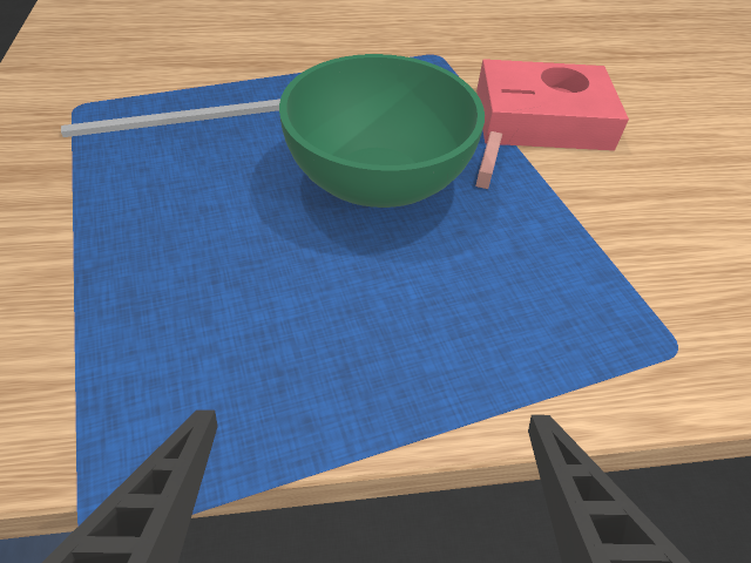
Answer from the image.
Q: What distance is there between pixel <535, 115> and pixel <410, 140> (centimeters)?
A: 9.5
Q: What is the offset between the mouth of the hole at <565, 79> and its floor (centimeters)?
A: 1.8
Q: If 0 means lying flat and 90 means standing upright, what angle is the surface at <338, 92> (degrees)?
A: 72
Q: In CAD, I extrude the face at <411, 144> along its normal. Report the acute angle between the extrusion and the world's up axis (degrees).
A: 39
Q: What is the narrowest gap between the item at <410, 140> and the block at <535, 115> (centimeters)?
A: 3.4
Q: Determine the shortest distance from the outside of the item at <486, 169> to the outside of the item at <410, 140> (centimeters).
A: 1.7
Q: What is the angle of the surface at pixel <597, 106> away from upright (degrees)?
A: 90
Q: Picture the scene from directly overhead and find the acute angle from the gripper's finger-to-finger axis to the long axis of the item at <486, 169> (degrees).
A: 74
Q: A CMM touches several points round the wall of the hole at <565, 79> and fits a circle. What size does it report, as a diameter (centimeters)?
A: 3.8
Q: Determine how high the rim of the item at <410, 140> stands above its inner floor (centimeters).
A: 5.5
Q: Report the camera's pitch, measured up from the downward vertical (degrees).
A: 40
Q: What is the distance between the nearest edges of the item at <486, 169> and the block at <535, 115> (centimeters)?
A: 0.4
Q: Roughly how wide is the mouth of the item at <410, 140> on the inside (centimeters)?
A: 12.2
